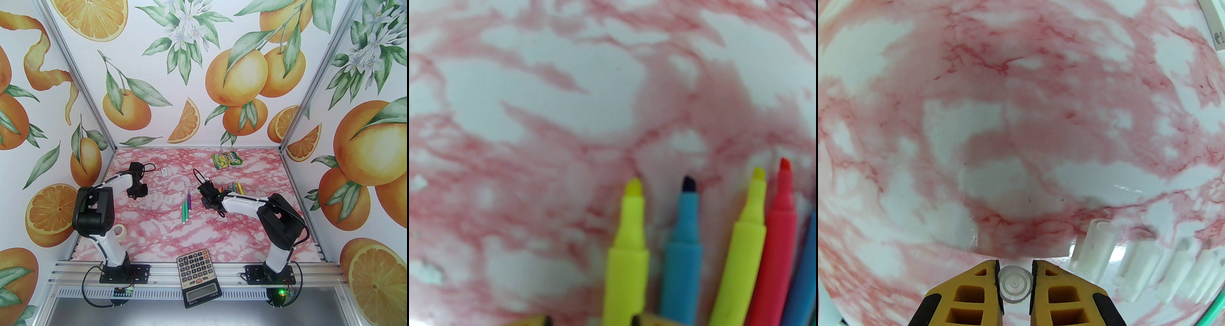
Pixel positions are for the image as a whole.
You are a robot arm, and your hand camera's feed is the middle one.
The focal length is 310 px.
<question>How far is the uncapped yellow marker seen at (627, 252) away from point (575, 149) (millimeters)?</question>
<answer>About 43 mm.</answer>
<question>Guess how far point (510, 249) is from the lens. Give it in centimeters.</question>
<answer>About 10.8 cm.</answer>
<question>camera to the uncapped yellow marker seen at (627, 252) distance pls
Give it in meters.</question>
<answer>About 0.105 m.</answer>
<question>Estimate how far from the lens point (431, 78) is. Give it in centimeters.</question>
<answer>About 11.0 cm.</answer>
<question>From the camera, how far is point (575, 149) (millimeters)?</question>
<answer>About 118 mm.</answer>
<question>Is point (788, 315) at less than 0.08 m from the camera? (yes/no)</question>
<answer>No.</answer>
